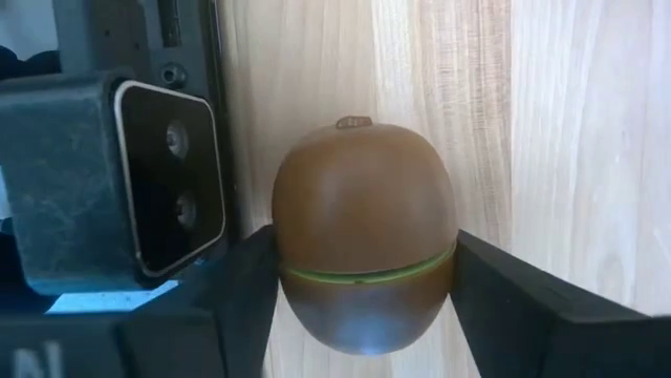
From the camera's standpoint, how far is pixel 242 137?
0.12 meters

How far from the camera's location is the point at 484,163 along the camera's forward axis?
12.3cm

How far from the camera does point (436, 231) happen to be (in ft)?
0.27

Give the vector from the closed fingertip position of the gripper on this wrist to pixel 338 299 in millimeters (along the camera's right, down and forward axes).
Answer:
(-10, 8, -26)

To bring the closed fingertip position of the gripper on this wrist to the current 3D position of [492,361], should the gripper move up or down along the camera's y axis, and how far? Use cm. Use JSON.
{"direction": "down", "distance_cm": 2.2}

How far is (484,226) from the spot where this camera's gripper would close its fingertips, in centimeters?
4.8

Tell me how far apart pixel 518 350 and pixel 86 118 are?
9.6 centimetres

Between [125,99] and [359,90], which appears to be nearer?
[125,99]

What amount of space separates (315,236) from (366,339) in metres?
0.03

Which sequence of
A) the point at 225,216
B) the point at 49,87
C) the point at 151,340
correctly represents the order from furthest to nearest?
the point at 225,216 → the point at 49,87 → the point at 151,340

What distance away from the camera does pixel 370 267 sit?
0.08 metres

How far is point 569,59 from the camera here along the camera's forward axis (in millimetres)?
118

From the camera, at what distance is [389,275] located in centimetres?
8.2

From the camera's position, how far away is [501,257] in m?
0.08

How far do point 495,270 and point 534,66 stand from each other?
0.08m

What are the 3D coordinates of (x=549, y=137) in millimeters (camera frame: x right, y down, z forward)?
(77, -19, 122)

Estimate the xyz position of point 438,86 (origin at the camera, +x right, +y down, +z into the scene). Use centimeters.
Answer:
(3.6, -3.6, 11.9)

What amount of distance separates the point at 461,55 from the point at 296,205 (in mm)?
82

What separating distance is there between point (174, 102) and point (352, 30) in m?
0.07

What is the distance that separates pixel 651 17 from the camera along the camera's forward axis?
0.12 m

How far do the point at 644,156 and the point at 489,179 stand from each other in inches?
2.25

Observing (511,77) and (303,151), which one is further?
(511,77)

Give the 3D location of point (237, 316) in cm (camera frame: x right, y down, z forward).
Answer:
(-1.8, 2.3, 6.3)

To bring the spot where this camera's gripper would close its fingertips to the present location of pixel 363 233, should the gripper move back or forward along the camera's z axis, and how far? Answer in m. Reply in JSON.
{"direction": "back", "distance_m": 0.031}

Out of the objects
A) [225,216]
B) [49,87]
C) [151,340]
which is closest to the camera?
[151,340]

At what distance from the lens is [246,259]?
0.253 feet

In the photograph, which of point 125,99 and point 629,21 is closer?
point 125,99
